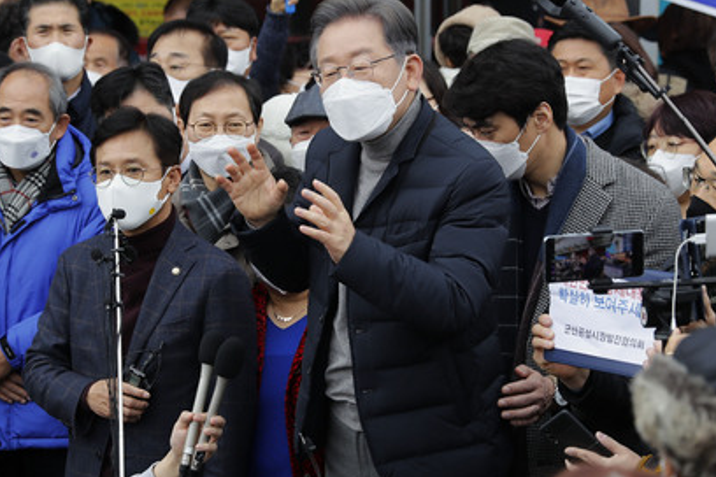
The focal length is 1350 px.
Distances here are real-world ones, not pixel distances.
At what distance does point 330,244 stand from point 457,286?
14.7 inches

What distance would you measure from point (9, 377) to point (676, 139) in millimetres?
2443

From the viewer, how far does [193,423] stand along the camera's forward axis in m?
3.11

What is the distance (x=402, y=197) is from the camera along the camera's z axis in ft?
11.4

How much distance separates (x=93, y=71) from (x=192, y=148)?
2085 mm

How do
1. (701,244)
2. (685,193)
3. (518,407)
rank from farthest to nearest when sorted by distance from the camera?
(685,193)
(518,407)
(701,244)

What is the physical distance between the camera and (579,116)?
512cm

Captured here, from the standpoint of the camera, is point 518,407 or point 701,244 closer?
point 701,244

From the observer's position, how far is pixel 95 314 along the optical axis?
12.9ft

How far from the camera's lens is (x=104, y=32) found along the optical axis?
6487 millimetres

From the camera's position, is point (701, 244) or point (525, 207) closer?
point (701, 244)

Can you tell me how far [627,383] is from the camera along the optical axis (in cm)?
361

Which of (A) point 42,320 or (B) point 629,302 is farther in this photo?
(A) point 42,320

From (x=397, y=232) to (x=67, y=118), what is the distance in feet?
5.78

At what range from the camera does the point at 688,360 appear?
2.10 meters

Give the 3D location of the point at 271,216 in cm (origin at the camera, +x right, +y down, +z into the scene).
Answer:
(-23, -6, 360)

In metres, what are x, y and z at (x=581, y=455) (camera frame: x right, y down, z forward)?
(0.54, 0.53, 3.31)

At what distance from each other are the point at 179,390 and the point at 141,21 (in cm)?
656

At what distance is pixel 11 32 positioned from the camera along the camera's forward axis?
6.38 m

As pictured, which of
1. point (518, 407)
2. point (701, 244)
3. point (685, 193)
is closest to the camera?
point (701, 244)

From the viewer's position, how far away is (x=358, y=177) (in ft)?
12.0

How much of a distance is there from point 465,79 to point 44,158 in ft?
5.08

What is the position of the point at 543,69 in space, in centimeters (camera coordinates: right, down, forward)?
(52, -48, 390)
